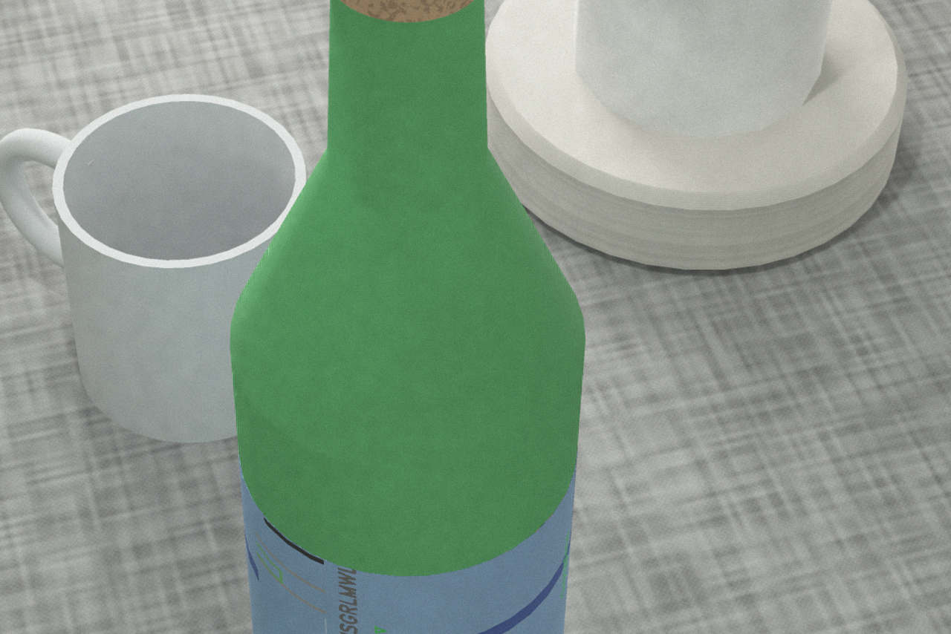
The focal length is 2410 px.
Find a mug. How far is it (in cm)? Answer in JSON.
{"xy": [158, 209], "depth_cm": 75.9}
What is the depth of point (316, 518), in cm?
51.0
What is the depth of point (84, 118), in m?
0.84
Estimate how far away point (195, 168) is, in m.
0.75
